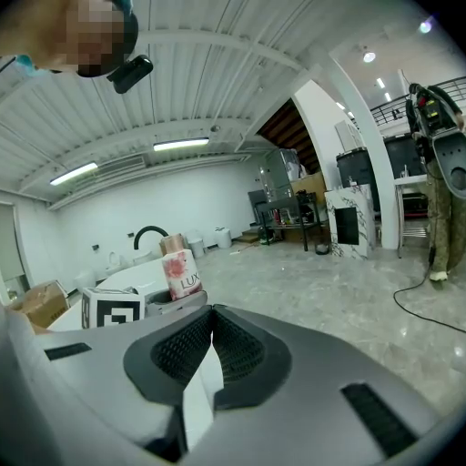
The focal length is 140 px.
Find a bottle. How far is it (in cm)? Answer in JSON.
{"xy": [180, 269], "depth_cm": 22.3}
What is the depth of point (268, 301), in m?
1.135
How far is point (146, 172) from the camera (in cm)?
307.1
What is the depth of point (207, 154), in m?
3.737
